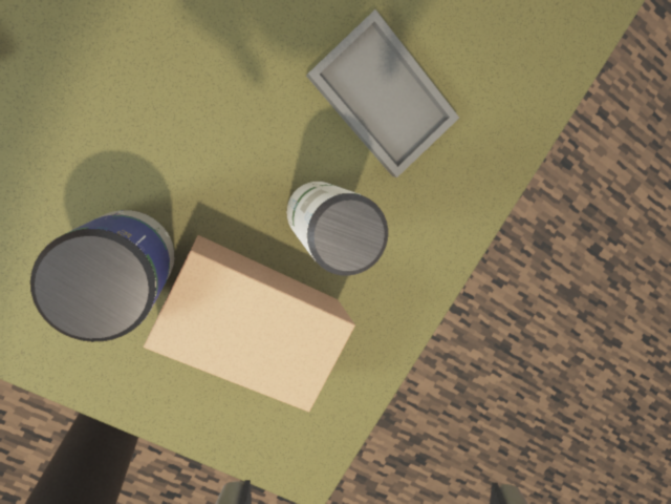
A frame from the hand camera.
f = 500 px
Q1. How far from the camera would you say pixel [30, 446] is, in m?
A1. 1.211

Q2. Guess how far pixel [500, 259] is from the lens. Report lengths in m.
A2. 1.358

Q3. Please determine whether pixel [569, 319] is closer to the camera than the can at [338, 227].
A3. no

